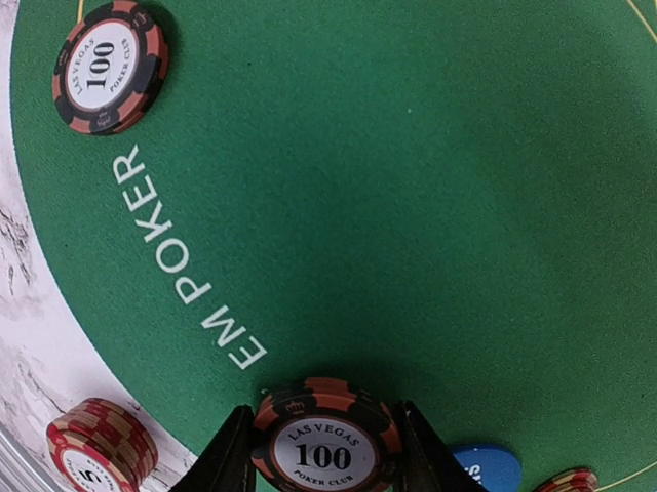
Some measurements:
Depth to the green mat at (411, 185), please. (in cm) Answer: roughly 8.4 centimeters
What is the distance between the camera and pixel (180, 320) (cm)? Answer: roughly 9.5 centimeters
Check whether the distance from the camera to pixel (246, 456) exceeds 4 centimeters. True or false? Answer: true
